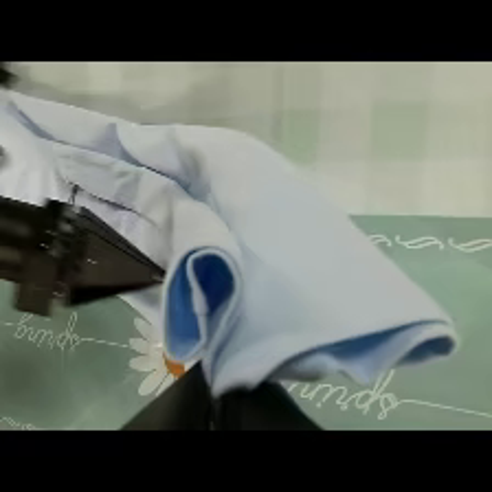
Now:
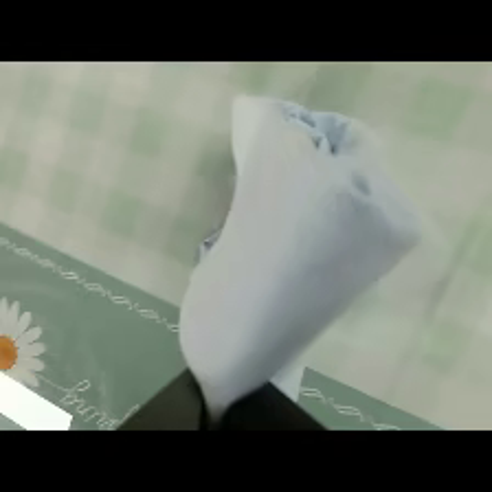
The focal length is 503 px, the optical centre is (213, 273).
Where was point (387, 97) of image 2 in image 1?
out of view
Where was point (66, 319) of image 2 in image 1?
out of view
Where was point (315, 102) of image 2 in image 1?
out of view
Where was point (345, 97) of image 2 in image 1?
out of view
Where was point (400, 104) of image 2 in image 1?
out of view
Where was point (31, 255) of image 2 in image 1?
out of view
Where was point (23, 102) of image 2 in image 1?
out of view
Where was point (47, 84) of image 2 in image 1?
out of view
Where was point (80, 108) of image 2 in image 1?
out of view
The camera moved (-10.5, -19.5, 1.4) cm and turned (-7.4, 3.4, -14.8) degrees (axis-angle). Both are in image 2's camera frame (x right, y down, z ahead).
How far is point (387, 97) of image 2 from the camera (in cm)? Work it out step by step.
Same point in image 1: out of view, so can't triangulate
Depth: about 37.7 cm
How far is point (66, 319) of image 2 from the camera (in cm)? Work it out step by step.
Same point in image 1: out of view, so can't triangulate
Depth: about 53.0 cm
